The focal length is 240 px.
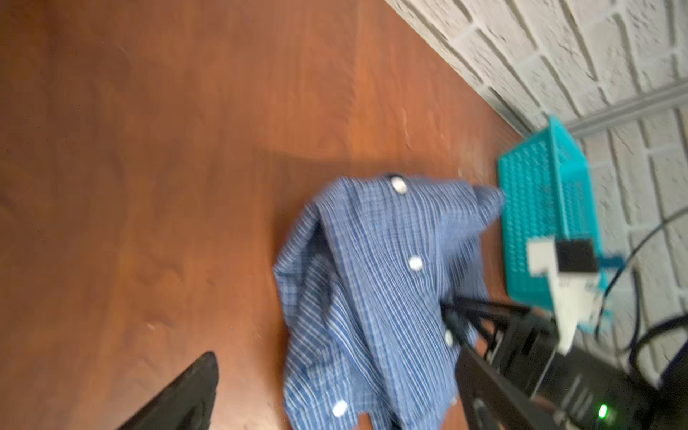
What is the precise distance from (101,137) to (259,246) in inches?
4.92

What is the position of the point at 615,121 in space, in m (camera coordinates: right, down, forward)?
(0.654, -0.223, 0.570)

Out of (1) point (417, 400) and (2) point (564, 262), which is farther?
(2) point (564, 262)

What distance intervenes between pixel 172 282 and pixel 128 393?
0.07 meters

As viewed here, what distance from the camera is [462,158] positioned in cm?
43.2

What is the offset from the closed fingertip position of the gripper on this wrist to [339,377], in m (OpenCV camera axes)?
(0.001, 0.058, 0.085)

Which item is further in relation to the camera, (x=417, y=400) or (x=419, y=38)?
(x=419, y=38)

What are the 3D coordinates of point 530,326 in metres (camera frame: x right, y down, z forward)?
(0.171, 0.087, 0.214)

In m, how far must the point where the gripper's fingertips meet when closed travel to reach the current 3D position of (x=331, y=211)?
0.10

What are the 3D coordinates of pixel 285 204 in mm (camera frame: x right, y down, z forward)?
(-51, -15, 227)

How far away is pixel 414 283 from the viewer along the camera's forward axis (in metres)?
0.21

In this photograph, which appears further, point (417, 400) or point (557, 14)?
point (557, 14)

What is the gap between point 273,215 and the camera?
219mm

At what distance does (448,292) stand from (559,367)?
10.0 cm

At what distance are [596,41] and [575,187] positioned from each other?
27.4 centimetres

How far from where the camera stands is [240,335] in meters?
0.19

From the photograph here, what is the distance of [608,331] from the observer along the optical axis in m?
0.50

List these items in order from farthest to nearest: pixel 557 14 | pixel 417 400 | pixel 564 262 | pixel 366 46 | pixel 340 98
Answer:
pixel 557 14 > pixel 366 46 > pixel 340 98 > pixel 564 262 > pixel 417 400

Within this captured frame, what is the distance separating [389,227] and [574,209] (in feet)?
1.98

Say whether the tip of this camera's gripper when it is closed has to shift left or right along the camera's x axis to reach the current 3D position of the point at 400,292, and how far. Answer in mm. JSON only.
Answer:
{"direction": "right", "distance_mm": 51}

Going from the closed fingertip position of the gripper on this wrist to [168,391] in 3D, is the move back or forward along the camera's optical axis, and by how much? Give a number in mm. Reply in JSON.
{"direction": "back", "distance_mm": 24}

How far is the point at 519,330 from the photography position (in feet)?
0.71

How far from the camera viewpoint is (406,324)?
19.6cm

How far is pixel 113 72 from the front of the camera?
0.553 feet

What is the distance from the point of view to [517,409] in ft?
0.20

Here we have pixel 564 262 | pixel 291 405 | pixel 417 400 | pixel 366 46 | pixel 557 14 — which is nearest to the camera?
pixel 291 405

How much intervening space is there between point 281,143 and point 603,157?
2.589 ft
